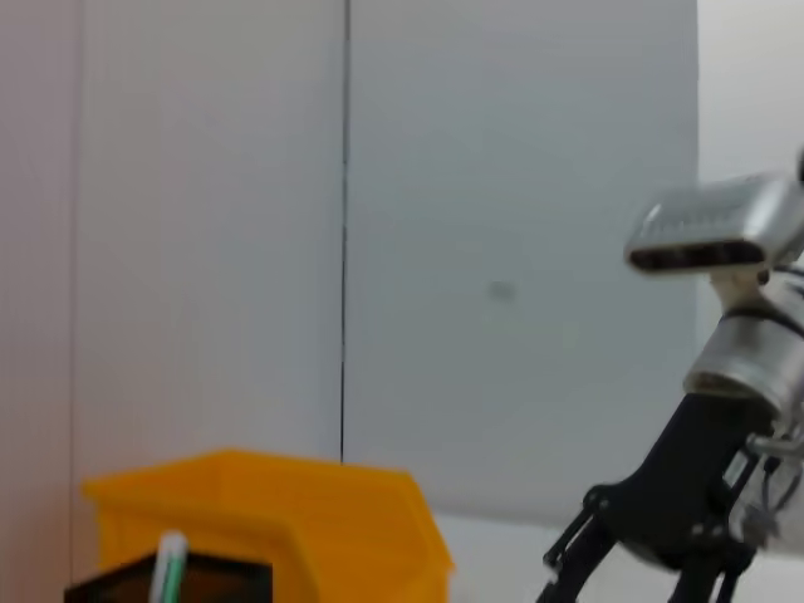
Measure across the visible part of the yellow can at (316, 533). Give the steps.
Actual span ≈ 24.2 cm
Opposite edges: (93, 504), (448, 551)
Span in the image = sqrt((448 - 93)^2 + (551 - 504)^2) = 358 px
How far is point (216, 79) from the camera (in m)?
0.726
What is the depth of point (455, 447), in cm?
87.7
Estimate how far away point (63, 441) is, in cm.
56.5
